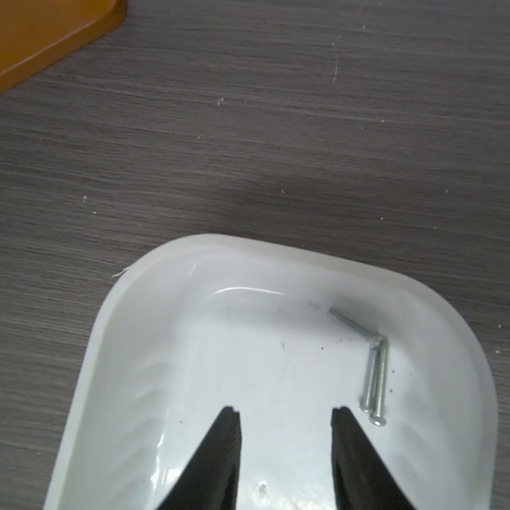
I want to know how far the small silver screw seen at x=378, y=418 is from the camera. (Unit: centimetres) Answer: about 16.2 centimeters
For the next grasp on the small silver screw seen at x=378, y=418, shift left or shift right? Answer: right
